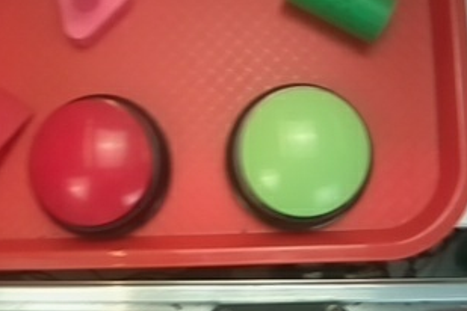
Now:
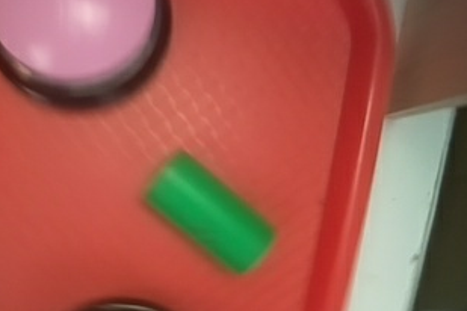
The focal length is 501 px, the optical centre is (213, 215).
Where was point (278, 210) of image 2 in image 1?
[393, 0]
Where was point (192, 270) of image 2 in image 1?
[335, 58]
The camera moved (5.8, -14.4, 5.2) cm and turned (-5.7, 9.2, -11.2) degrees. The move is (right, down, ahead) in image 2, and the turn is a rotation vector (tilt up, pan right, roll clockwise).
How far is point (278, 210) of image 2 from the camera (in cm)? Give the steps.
Match in image 1: (393, 0)
Lens distortion: too large to triangulate
Depth ≈ 25.8 cm
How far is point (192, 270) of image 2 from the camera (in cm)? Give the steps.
Match in image 1: (335, 58)
Lens distortion: small
With the camera's turn undone = (335, 58) rotated by (5.7, -9.2, 11.2) degrees = (288, 27)
Parallax in y = 27 − 270 = -243 px
Pixels from centre = 27 − 215 = -188 px
Depth = (focal length × move down − pixels from centre × move ahead) ÷ parallax = (501 × (-14.4) − (-188) × 5.2) ÷ (-243) = (-7214.4 − (-977.6)) ÷ (-243) = -6236.8 ÷ (-243) = 25.7 cm
